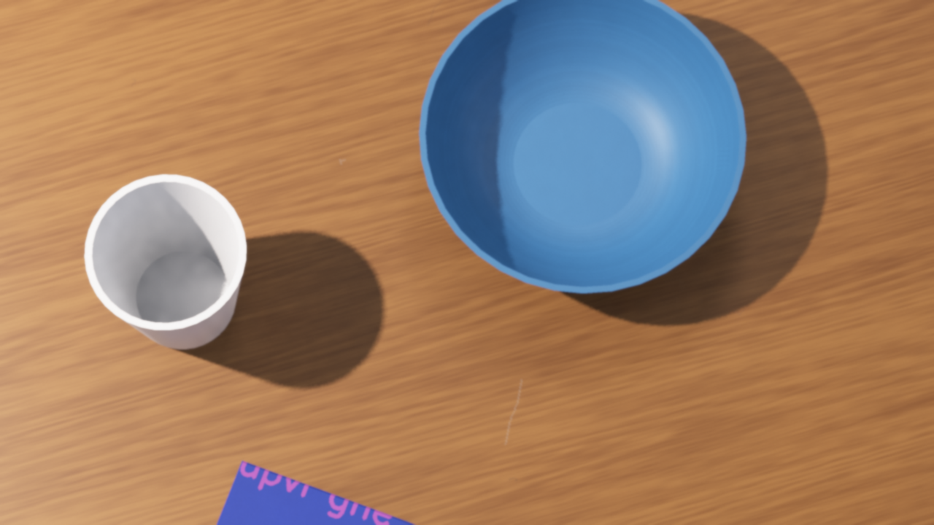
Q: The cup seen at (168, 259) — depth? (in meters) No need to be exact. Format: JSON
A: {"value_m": 1.3}
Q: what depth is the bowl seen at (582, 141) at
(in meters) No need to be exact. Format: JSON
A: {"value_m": 1.3}
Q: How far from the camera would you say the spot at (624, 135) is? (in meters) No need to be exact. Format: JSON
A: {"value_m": 1.3}
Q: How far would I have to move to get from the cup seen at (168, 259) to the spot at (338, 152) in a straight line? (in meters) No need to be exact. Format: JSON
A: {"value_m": 0.1}
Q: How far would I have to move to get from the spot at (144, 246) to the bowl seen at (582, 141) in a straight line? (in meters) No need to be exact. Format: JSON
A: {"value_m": 0.2}
